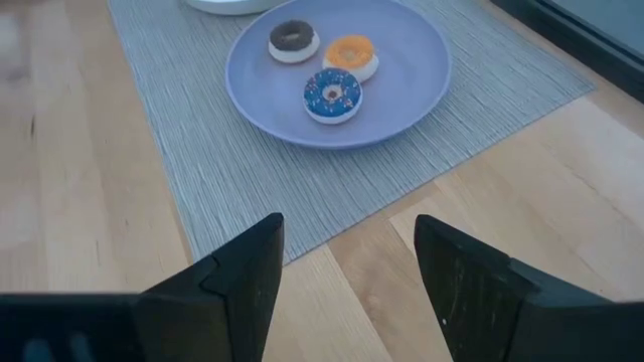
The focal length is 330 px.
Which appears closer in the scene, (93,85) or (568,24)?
(568,24)

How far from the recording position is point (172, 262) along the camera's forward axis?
232mm

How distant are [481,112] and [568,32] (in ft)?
0.408

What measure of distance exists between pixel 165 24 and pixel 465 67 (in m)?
0.335

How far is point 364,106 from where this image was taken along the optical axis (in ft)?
0.943

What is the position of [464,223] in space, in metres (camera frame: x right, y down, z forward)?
(0.101, 0.030, 0.231)

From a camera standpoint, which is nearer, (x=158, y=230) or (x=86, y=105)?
(x=158, y=230)

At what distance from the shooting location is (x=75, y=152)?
292 mm

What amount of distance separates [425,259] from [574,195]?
203 millimetres

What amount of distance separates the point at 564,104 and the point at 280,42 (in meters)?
0.259

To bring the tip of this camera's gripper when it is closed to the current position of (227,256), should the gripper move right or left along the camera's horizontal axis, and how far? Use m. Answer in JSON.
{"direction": "left", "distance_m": 0.032}

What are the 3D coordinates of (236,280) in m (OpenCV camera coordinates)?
(-0.017, 0.020, 0.065)

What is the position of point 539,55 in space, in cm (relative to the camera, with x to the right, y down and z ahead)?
(20.9, -12.0, 31.0)

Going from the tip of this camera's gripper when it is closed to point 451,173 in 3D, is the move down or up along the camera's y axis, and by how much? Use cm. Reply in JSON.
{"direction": "up", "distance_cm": 2.5}

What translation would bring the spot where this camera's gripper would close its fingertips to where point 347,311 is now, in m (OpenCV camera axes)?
(0.006, 0.064, 0.098)

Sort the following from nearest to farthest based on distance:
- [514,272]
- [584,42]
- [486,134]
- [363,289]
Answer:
[514,272] → [363,289] → [486,134] → [584,42]

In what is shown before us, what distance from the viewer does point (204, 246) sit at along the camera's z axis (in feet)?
0.775

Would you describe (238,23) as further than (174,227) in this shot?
Yes

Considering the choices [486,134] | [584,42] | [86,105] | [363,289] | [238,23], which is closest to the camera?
[363,289]

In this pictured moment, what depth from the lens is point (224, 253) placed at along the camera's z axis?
2.99 inches

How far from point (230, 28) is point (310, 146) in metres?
0.211

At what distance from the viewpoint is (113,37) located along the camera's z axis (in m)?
0.375

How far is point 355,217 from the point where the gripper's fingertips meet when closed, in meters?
0.131

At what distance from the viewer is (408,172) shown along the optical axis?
25.5 cm

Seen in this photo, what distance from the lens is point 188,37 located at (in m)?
0.364

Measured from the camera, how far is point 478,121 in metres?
0.276

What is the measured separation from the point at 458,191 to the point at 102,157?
0.300m
